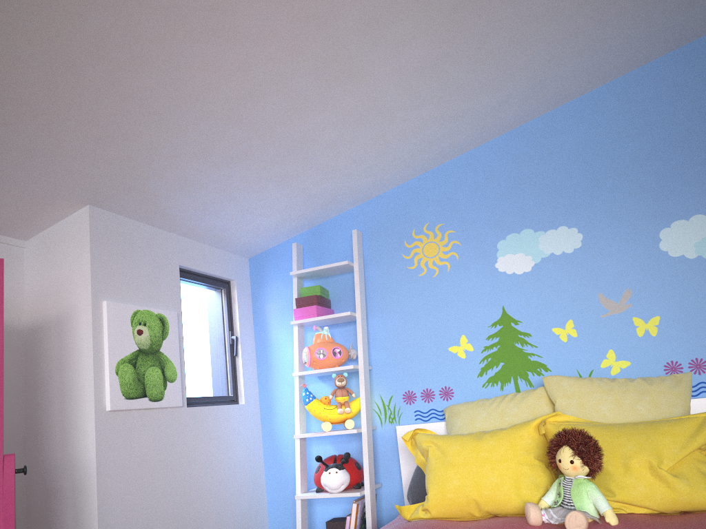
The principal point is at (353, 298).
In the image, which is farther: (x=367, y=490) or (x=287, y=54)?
(x=367, y=490)

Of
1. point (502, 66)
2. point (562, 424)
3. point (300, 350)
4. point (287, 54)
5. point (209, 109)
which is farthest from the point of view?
point (300, 350)

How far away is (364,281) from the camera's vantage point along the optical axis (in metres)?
3.24

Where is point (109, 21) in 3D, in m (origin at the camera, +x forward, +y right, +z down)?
(1.66, -0.66, -0.75)

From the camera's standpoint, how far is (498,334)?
2.99 meters

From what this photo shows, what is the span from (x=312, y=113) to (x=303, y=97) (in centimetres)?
13

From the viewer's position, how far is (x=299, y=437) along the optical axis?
2989 mm

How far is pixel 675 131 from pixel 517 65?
86cm

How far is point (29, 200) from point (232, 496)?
168 cm

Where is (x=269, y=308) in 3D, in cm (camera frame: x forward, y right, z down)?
(350, -48, 6)

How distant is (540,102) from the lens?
2909 millimetres

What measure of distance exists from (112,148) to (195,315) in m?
1.13

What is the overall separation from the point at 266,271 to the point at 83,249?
122 cm

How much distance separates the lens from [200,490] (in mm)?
2853

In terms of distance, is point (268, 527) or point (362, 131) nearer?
point (362, 131)

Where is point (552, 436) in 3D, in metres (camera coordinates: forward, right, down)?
(2.28, 0.74, 0.52)

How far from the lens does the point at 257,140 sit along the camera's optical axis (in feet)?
8.01

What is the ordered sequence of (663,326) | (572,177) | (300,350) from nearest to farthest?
(663,326)
(572,177)
(300,350)

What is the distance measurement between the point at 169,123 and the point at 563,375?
6.64ft

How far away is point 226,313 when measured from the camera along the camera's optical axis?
3374 mm

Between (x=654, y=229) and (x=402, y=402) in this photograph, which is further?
(x=402, y=402)

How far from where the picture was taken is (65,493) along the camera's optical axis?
235 centimetres

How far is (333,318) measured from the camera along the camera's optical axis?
3112 millimetres
